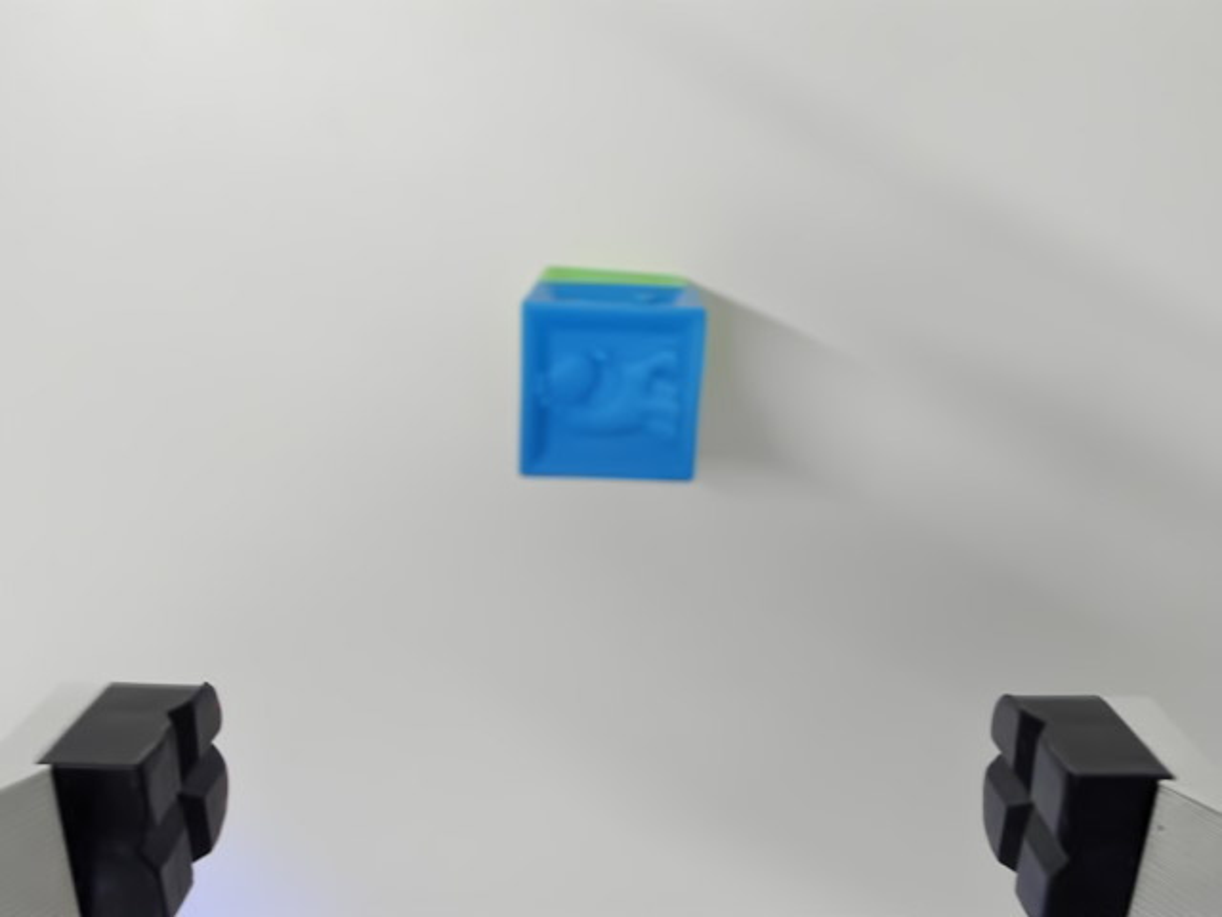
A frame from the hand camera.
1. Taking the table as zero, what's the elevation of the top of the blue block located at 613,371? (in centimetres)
10.4 centimeters
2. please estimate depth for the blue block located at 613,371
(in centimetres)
28.5 centimeters
